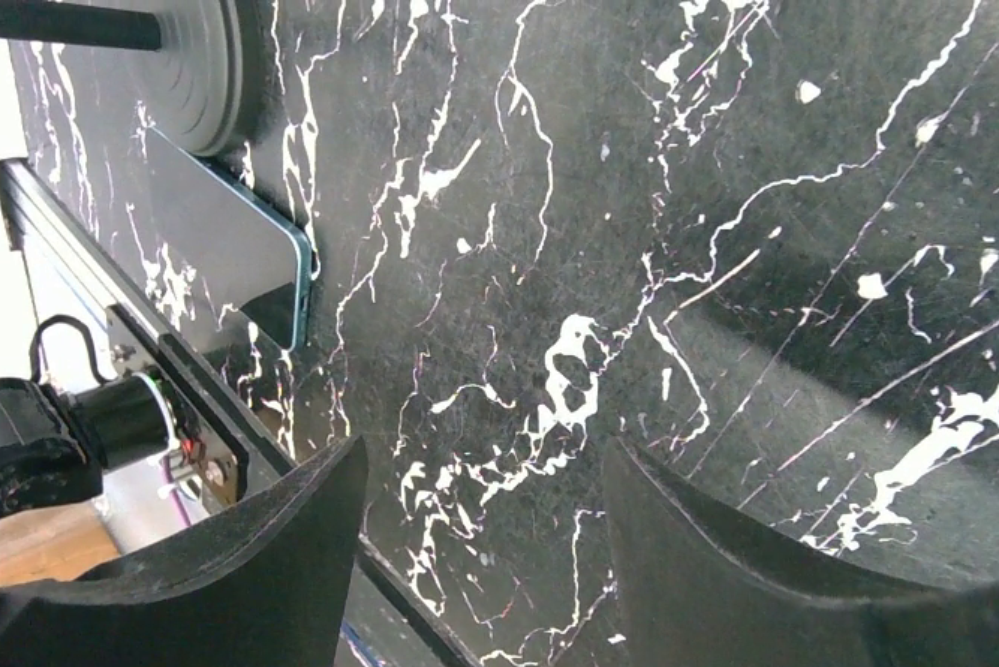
- Is the separation between the phone seen at x=244, y=248 and the tool tip below 39 centimeters?
a: No
b: Yes
- b
